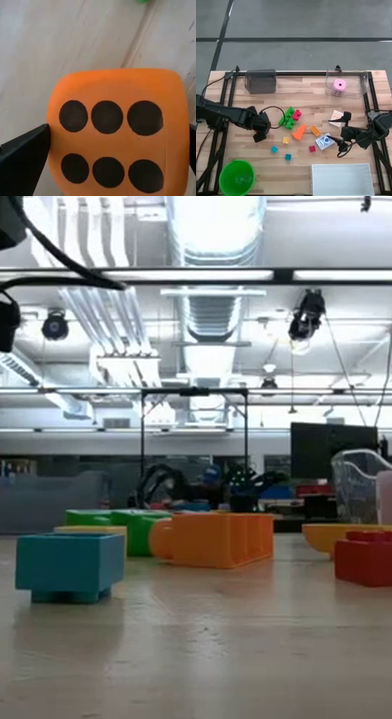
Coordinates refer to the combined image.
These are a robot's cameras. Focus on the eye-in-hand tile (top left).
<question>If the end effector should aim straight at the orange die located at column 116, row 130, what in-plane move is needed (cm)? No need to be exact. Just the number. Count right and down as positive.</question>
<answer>0, -1</answer>
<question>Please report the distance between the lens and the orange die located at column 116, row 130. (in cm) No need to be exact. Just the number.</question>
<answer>9</answer>
